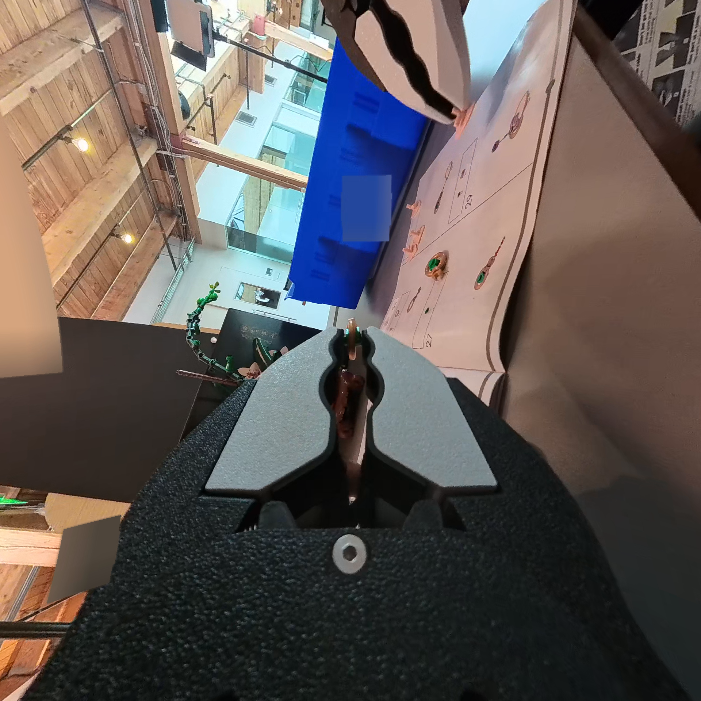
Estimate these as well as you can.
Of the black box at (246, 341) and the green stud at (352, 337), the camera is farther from the black box.
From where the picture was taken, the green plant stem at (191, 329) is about 14.6 inches away.
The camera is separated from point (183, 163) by 173.2 inches.
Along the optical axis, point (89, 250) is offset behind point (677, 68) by 141.2 inches.
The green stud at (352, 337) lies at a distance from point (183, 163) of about 223.6 inches.
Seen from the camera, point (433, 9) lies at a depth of 6.1 inches.
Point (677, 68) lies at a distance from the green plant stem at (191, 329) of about 17.0 inches.
